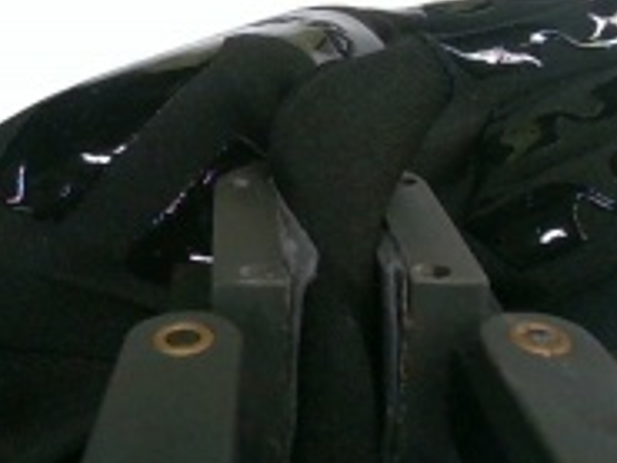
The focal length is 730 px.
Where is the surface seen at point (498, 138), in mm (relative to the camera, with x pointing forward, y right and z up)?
(132, 34, 17)

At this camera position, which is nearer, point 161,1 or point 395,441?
point 395,441

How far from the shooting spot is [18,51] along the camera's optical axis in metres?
0.199

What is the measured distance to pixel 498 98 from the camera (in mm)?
137

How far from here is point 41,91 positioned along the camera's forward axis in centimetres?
19.3

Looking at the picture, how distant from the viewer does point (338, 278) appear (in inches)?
3.44

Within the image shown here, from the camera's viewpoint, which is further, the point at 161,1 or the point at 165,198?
the point at 161,1

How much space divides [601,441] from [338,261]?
0.119 ft

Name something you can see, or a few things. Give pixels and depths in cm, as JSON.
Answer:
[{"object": "black glove", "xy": [548, 98], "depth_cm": 13.5}]

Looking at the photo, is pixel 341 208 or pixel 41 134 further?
pixel 41 134

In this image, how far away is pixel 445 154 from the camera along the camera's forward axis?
5.04 inches

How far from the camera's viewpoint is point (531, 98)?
136mm

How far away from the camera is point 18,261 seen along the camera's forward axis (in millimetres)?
104

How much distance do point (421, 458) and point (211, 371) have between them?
1.14 inches

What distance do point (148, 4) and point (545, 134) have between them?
12.8 centimetres

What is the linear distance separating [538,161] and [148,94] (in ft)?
0.227

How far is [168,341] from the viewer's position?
74 millimetres

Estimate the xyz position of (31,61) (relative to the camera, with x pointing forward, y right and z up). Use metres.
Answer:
(0.198, -0.079, 0.048)
